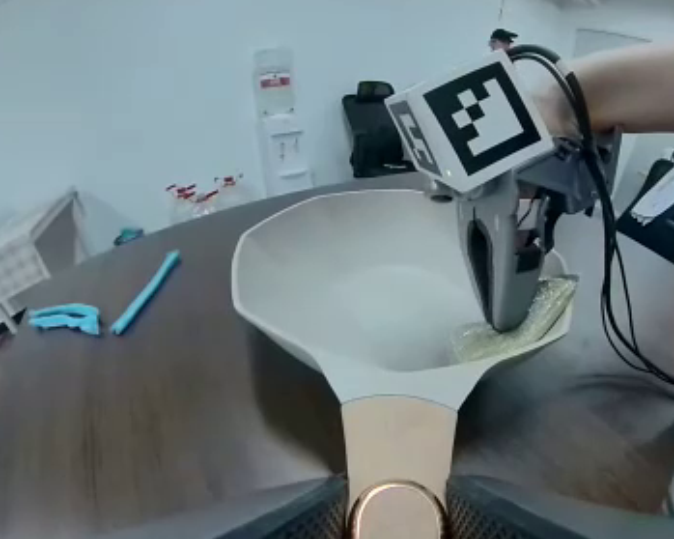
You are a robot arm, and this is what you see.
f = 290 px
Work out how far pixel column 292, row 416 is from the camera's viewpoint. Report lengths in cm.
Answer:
About 21.8 centimeters.
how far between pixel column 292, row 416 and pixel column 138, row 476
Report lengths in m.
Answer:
About 0.138 meters.
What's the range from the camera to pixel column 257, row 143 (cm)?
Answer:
About 232.3 centimeters.
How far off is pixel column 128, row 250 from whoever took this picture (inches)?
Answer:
About 21.2 inches.
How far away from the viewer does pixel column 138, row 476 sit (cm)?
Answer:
About 17.9 centimeters.
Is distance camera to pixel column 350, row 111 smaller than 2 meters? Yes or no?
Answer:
No.
